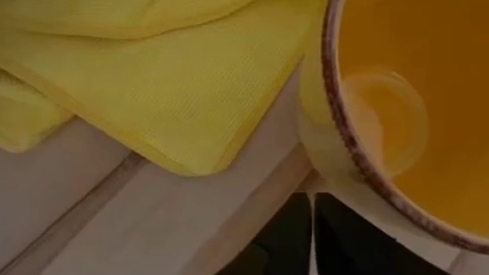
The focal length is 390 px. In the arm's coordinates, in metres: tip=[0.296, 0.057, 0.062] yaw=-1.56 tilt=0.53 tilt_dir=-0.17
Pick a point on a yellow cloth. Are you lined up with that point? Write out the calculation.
Yellow cloth: at (136, 26)
Going straight down, the gripper lands at: (289, 216)
Offset right in the picture ~ -0.067 m
Offset up in the picture ~ 0.080 m
Picture right, in the arm's axes = (cos(yaw), sin(yaw)) = (cos(-1.56), sin(-1.56)) = (0.011, -1.000)
Picture up, in the arm's axes = (-sin(yaw), cos(yaw)) = (1.000, 0.011)
Move = offset right * picture right + offset up * picture up = -0.067 * (0.011, -1.000) + 0.080 * (1.000, 0.011) = (0.079, 0.068) m
Target = tip + move = (0.296, 0.057) + (0.079, 0.068) = (0.375, 0.125) m
Distance to move = sqrt(0.079**2 + 0.068**2) = 0.104 m
Lined up (within 0.02 m)? 0.104 >= 0.02, so no
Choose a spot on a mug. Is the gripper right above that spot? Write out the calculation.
Mug: at (482, 78)
Going straight down, the gripper lands at: (289, 216)
Offset right in the picture ~ 0.068 m
Offset up in the picture ~ 0.051 m
Picture right, in the arm's axes = (cos(yaw), sin(yaw)) = (cos(-1.56), sin(-1.56)) = (0.011, -1.000)
Picture up, in the arm's axes = (-sin(yaw), cos(yaw)) = (1.000, 0.011)
Move = offset right * picture right + offset up * picture up = 0.068 * (0.011, -1.000) + 0.051 * (1.000, 0.011) = (0.052, -0.067) m
Target = tip + move = (0.296, 0.057) + (0.052, -0.067) = (0.348, -0.010) m
Distance to move = sqrt(0.052**2 + (-0.067)**2) = 0.085 m
Lined up (within 0.02 m)? 0.085 >= 0.02, so no
